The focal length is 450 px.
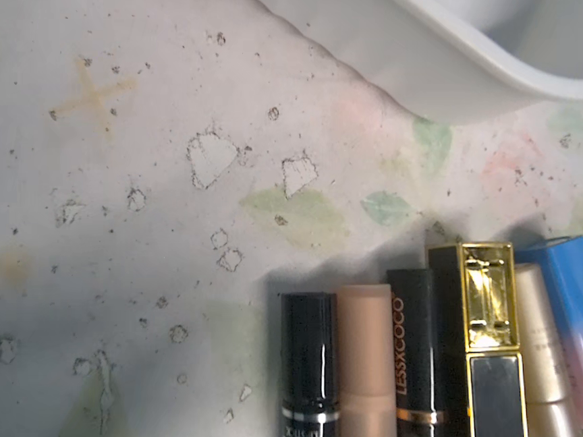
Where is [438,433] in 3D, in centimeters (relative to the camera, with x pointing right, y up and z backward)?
(5.1, -7.1, -16.9)

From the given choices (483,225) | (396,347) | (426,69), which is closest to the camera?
(426,69)

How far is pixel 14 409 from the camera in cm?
14.9

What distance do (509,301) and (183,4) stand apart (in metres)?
0.165

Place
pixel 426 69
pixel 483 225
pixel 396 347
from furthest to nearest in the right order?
pixel 483 225, pixel 396 347, pixel 426 69

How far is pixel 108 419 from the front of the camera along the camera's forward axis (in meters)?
0.157

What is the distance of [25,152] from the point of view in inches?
6.14

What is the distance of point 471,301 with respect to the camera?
174 millimetres

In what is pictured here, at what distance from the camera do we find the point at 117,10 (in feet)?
0.550

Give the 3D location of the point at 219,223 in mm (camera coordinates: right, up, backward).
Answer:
(-28, -2, -172)

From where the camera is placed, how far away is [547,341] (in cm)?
18.3

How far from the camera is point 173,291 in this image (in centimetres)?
16.6

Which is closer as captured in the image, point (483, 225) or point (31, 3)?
point (31, 3)

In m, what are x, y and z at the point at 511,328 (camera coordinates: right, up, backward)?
(0.080, -0.038, -0.177)

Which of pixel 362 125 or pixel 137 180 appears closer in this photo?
pixel 137 180

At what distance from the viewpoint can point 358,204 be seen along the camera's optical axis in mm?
187

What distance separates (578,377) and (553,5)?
150mm

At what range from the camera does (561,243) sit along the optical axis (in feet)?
0.619

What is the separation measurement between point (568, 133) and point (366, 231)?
0.110 metres

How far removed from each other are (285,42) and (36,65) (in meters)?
0.096

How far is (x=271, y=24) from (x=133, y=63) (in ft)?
0.188

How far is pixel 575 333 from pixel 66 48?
21.9cm

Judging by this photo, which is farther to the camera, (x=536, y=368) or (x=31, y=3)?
(x=536, y=368)
